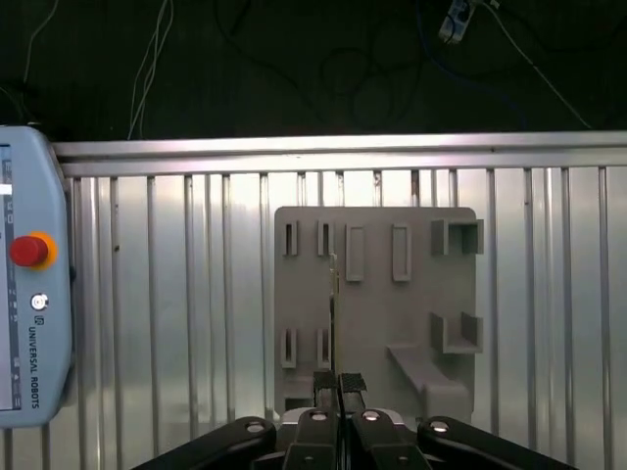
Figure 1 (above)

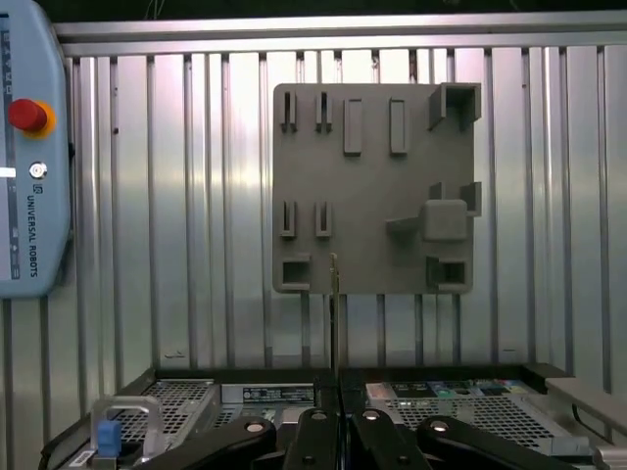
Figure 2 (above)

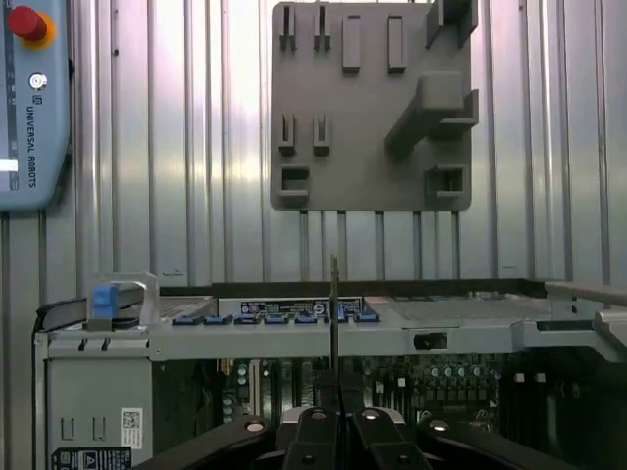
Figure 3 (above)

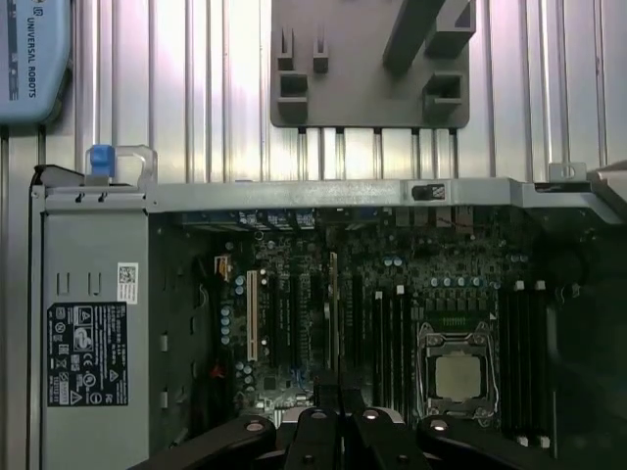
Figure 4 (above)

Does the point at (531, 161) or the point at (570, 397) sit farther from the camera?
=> The point at (531, 161) is the farther one.
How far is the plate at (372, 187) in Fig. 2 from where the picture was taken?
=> Maybe 40.0cm.
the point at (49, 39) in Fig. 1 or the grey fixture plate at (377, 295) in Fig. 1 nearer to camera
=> The grey fixture plate at (377, 295) in Fig. 1 is closest.
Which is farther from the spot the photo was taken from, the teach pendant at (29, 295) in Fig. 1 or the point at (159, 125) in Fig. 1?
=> the point at (159, 125) in Fig. 1
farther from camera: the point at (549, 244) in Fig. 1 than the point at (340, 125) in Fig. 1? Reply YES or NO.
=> NO.
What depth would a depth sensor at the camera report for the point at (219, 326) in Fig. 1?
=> 40.8cm or so.
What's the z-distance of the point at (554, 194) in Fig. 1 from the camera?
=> About 40.8cm from the camera.
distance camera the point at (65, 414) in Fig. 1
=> Depth: 40.7cm.
